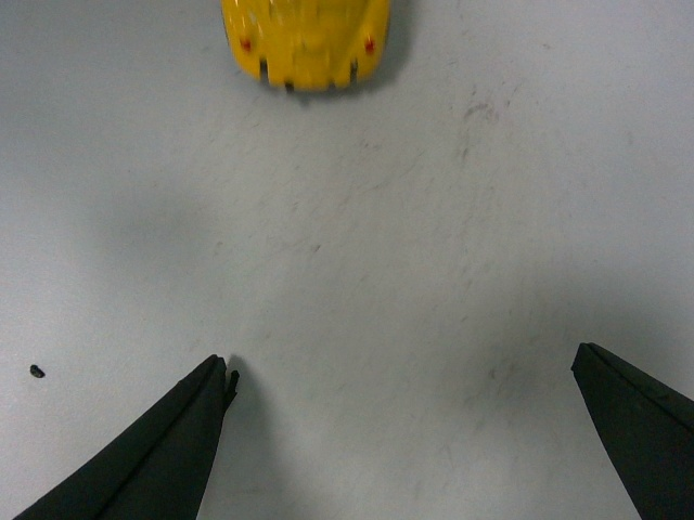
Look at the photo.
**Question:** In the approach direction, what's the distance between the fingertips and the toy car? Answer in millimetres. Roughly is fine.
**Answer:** 47 mm

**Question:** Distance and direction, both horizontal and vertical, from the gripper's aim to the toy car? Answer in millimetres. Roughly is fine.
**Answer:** 19 mm to the left, 64 mm up

